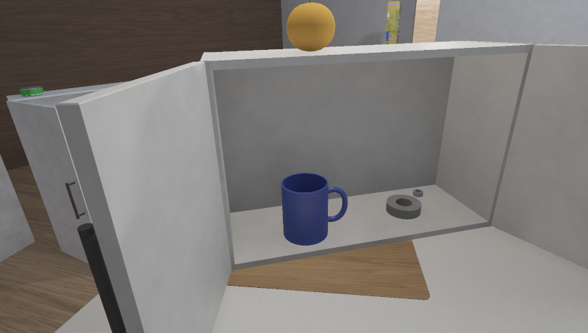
Q: Where along the depth axis is the mug seen at column 308, row 207, counting from the camera? Use a full sentence.
A: The camera is separated from the mug seen at column 308, row 207 by 54.4 centimeters.
Q: Determine whether the spot at pixel column 390, row 143 or the spot at pixel column 565, row 238 is closer to the camera. Use a full sentence.
A: Of the spot at pixel column 390, row 143 and the spot at pixel column 565, row 238, nearest the camera position is the spot at pixel column 565, row 238.
Q: Taking depth into account, what's the distance between the mug seen at column 308, row 207 and the spot at pixel column 104, row 321? Use a full sentence.
A: The 3D distance between the mug seen at column 308, row 207 and the spot at pixel column 104, row 321 comes to 33.1 centimeters.
Q: How far is the spot at pixel column 507, row 223 from me, looking through this camera? Use a full sentence.
A: From where the picture was taken, the spot at pixel column 507, row 223 is about 60.0 centimeters away.
